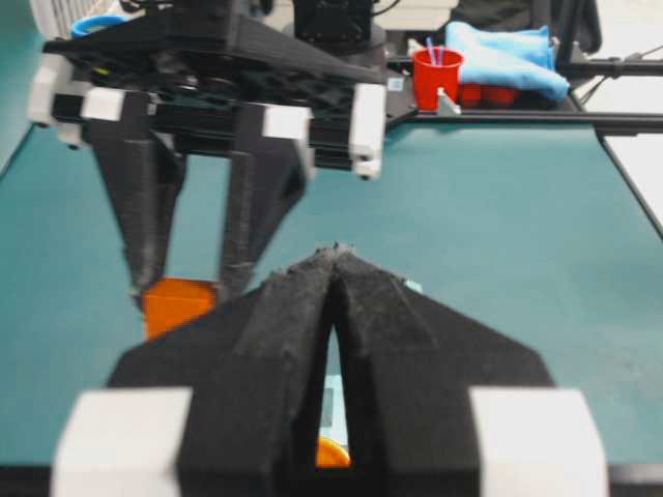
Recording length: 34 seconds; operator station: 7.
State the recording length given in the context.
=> The recording length is 34 seconds.
From the camera, how far is pixel (606, 379)?
=> 45.1 centimetres
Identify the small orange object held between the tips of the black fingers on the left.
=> It is an orange block.
Can you tell how far pixel (365, 207) is from the camera?
=> 61.0 centimetres
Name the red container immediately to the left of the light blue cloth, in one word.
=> Cup
What is the distance between the camera and the red cup @ (437, 77)?
=> 76.4 centimetres
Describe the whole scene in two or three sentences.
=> A black gripper with white parts reaches over a teal tabletop, and another black robotic gripper at the upper left holds an orange block. At the back are a red cup with thin sticks or pens in it and a light blue cloth. A pale object and a rounded orange item are partly hidden behind the near gripper.
Say the depth of the blue cloth @ (508, 55).
=> 82.9 centimetres
